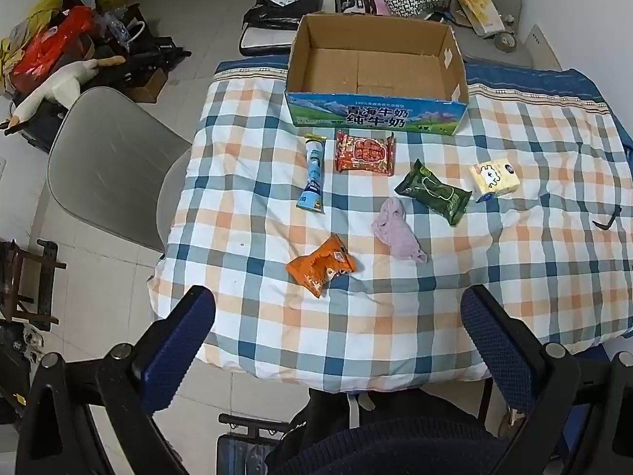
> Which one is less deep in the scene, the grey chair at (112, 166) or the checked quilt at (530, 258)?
The checked quilt.
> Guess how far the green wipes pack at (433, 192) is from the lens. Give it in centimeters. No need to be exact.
Around 49 cm.
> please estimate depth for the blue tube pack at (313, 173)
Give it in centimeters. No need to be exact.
Around 53 cm.
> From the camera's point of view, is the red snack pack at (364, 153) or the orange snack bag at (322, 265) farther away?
The red snack pack.
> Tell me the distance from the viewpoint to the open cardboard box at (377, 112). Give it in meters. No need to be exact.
Around 0.53 m.
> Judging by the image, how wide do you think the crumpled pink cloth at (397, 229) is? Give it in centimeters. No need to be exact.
Around 5 cm.
